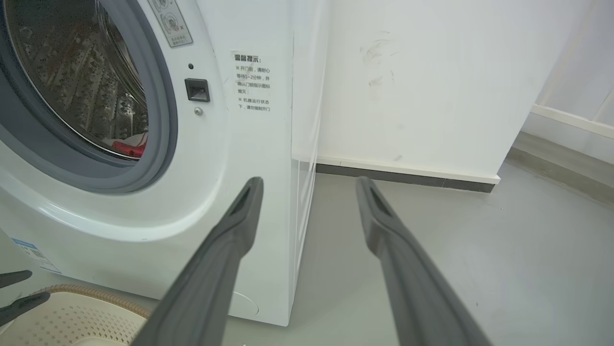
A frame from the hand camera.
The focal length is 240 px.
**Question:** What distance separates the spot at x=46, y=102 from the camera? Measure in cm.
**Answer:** 38.6 cm

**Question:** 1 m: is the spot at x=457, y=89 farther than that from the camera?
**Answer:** no

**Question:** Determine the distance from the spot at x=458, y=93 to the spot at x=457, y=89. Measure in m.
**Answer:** 0.013 m

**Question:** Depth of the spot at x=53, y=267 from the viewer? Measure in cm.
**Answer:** 50.5 cm

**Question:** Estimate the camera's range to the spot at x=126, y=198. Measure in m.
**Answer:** 0.353 m

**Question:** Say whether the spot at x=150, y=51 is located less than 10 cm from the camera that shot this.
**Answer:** no

